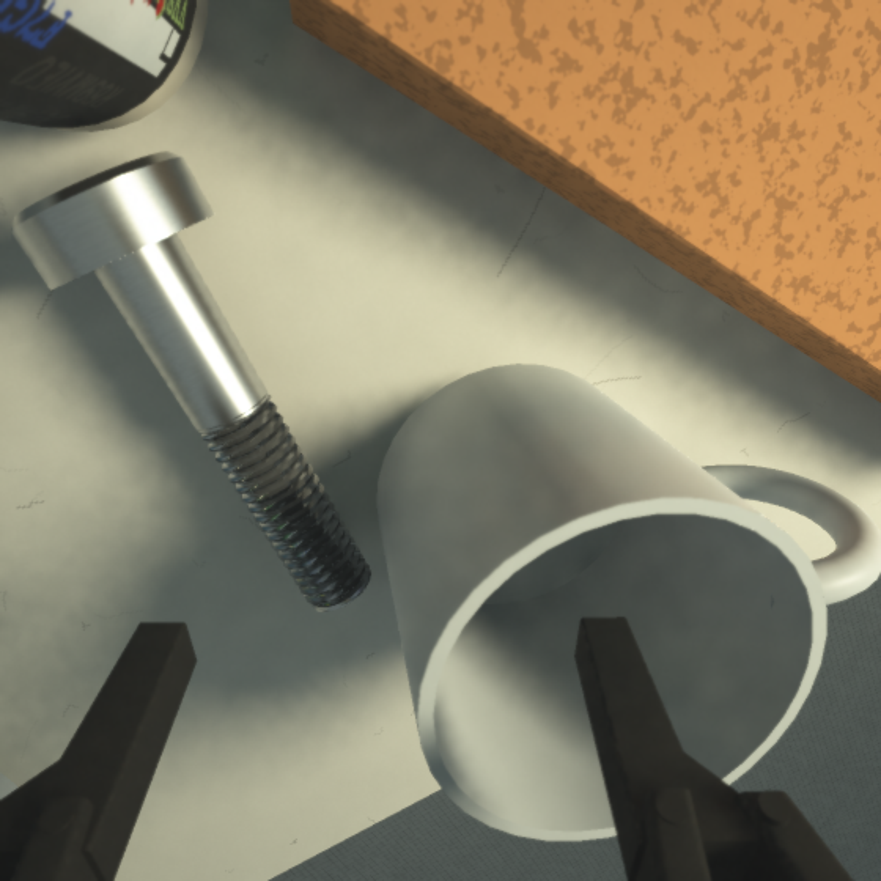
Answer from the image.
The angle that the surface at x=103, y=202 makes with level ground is 14 deg.
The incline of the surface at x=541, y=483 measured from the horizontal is 90 deg.
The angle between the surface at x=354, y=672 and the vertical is 90 deg.
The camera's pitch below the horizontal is 65 deg.
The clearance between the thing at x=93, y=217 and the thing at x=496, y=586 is 0.5 centimetres.
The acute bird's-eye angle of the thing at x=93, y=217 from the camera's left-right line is 67 deg.
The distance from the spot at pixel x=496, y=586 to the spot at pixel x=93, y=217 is 10.1 centimetres.
